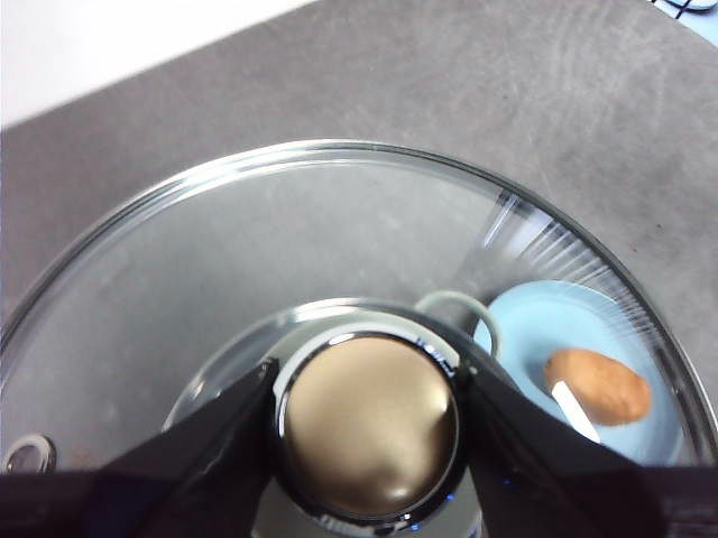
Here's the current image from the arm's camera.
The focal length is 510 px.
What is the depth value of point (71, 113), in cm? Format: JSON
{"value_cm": 59}
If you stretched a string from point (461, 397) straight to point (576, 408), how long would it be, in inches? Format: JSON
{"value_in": 15}
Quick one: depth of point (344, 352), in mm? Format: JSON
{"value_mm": 108}
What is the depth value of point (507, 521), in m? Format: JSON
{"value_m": 0.09}
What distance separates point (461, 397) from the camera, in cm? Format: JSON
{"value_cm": 11}
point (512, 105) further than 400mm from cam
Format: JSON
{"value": true}
